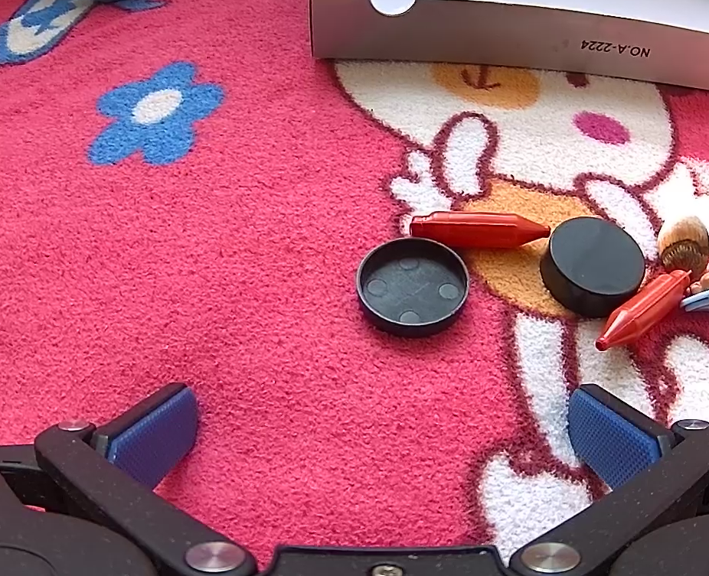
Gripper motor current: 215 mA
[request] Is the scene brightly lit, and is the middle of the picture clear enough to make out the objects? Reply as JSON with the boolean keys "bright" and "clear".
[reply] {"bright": true, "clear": true}
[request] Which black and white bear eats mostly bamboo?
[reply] The giant panda
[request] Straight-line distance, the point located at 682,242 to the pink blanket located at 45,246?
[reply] 0.221 m
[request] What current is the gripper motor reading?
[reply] The gripper motor current reads 215 mA.
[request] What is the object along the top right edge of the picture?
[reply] It is a box with printed lettering on its side.
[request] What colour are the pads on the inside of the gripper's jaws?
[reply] The gripper's pads are blue.
